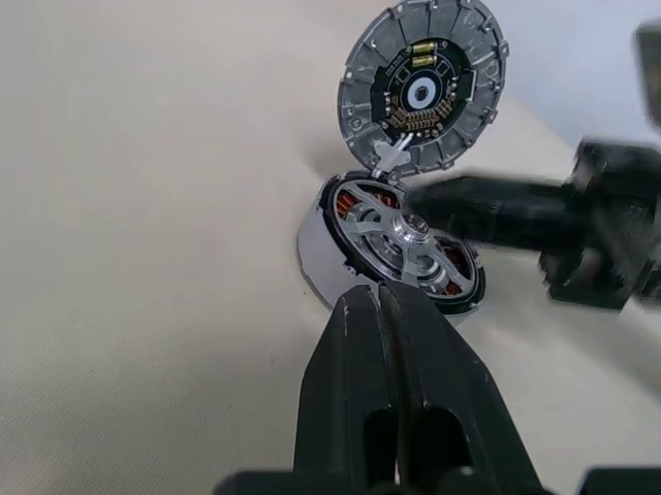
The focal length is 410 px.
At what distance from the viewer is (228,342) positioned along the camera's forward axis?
0.128m

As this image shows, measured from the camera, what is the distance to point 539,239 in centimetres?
15.9

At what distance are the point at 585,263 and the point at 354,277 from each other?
89mm

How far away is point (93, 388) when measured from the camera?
4.10 inches

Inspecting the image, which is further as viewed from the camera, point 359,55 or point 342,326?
point 359,55

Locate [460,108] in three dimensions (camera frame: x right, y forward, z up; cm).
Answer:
(6.0, 18.8, 6.5)

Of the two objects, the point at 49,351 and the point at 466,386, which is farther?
the point at 49,351

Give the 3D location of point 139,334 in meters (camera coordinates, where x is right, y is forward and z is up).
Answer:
(-0.055, 0.117, -0.025)

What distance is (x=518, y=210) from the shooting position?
15.5 centimetres

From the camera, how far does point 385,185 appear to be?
0.188 metres

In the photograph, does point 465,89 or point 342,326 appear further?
point 465,89

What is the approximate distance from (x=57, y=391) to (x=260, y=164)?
0.397 ft

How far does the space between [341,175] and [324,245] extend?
3.7 cm

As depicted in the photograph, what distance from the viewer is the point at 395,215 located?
174mm

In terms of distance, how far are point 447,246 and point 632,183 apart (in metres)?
0.070

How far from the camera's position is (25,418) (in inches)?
3.73

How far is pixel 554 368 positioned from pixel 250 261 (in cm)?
15.5

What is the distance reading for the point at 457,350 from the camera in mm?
71

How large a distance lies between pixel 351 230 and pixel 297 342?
0.046 metres

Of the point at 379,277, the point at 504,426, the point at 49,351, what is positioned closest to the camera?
the point at 504,426

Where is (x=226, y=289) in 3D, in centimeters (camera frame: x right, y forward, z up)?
(-3.6, 13.9, -1.4)

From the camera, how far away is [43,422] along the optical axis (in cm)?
9.6

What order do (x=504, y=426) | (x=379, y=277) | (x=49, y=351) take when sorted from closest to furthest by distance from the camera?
(x=504, y=426), (x=49, y=351), (x=379, y=277)
